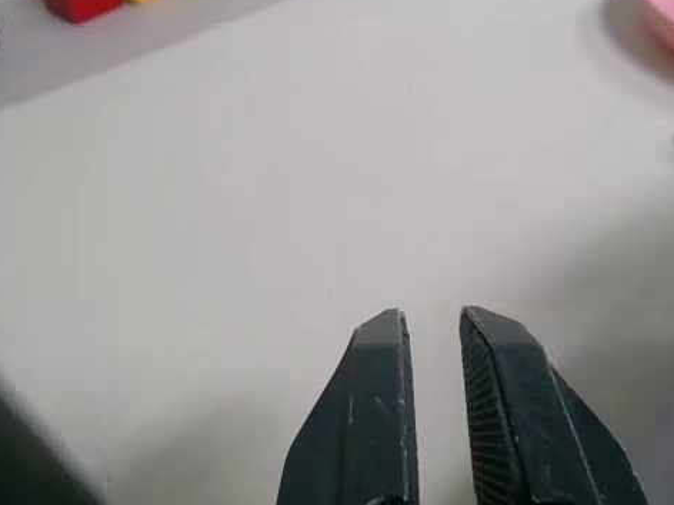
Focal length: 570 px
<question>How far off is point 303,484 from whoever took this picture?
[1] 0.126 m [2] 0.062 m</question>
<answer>[2] 0.062 m</answer>
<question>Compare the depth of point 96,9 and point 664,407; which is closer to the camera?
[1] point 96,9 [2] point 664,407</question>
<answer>[2] point 664,407</answer>
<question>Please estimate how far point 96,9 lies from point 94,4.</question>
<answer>0.003 m</answer>
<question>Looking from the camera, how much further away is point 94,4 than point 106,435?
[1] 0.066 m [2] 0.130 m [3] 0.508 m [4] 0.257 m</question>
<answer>[4] 0.257 m</answer>
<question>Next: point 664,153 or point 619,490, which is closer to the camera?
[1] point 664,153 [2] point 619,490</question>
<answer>[2] point 619,490</answer>
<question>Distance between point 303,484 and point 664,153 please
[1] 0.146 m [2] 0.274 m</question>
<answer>[2] 0.274 m</answer>
